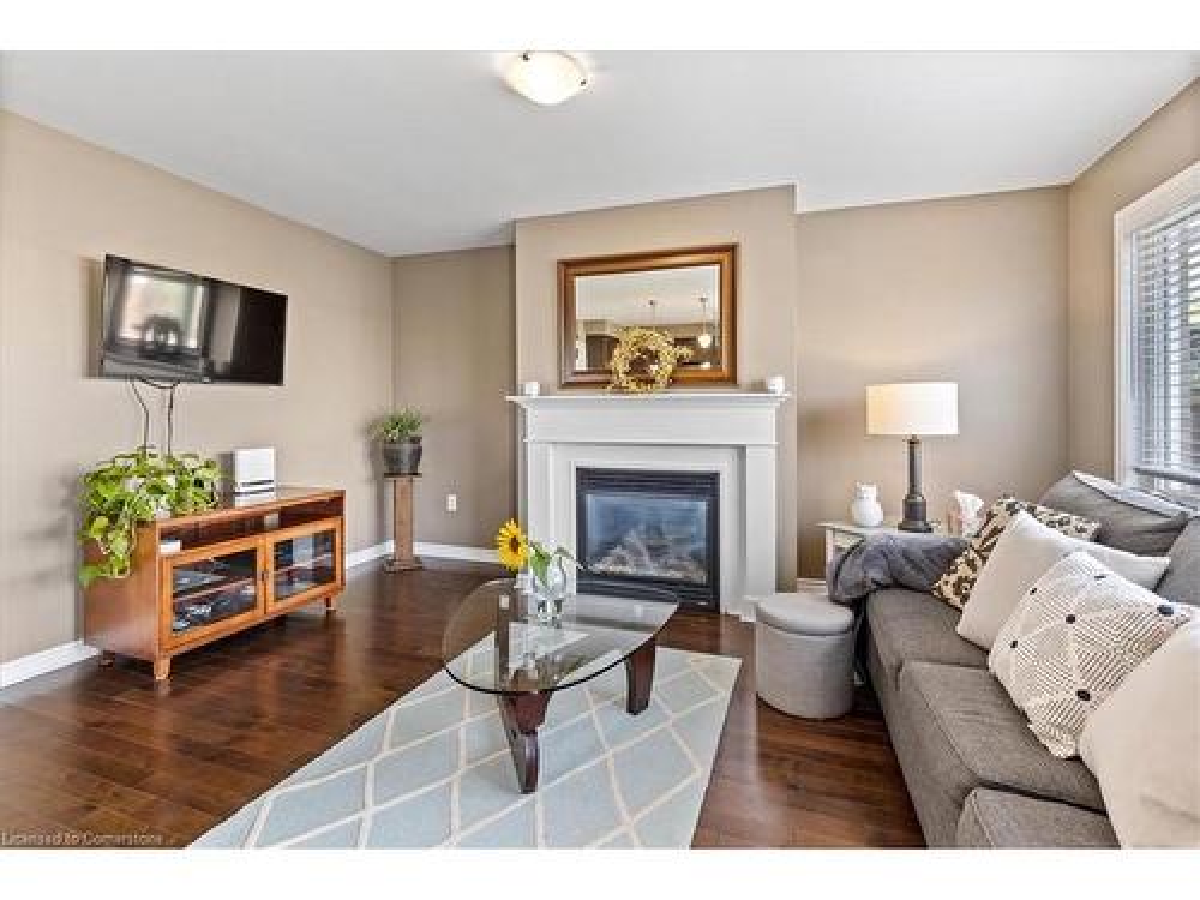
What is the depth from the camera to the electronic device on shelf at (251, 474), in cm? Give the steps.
Edges: (254, 447), (254, 494)
True size across the line of sight ~ 27.0 cm
Size in pixels = 494 - 447 = 47 px
Focal length ~ 550 px
Distance from the camera = focal length * true size / size in pixels = 550 * 27.0 / 47 = 316.0 cm
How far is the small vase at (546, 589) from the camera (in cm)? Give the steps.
Edges: (549, 561), (555, 625)
True size across the line of sight ~ 24.4 cm
Size in pixels = sqrt((555 - 549)**2 + (625 - 561)**2) = 64 px
Distance from the camera = focal length * true size / size in pixels = 550 * 24.4 / 64 = 209.7 cm
